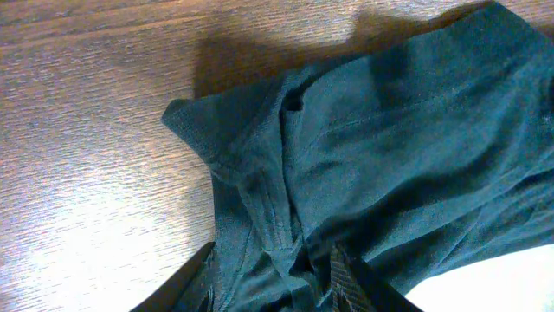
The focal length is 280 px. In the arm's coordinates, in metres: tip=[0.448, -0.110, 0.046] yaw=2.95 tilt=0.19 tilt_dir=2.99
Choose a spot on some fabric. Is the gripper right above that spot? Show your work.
Fabric: pixel (390, 148)
Going straight down, the gripper lands at: (259, 190)
Offset right in the image: about 0.069 m
Offset up in the image: about 0.014 m
Image right, in the arm's axes = (cos(yaw), sin(yaw)) = (cos(2.95), sin(2.95)) = (-0.982, 0.190)
Image up, in the arm's axes = (-sin(yaw), cos(yaw)) = (-0.190, -0.982)
Move = offset right * image right + offset up * image up = 0.069 * (-0.982, 0.190) + 0.014 * (-0.190, -0.982) = (-0.070, -0.001) m
Target = tip + move = (0.448, -0.110) + (-0.070, -0.001) = (0.378, -0.111) m
Length of the move = sqrt((-0.070)^2 + (-0.001)^2) = 0.070 m
Lined up (within 0.02 m)? 0.070 >= 0.02, so no
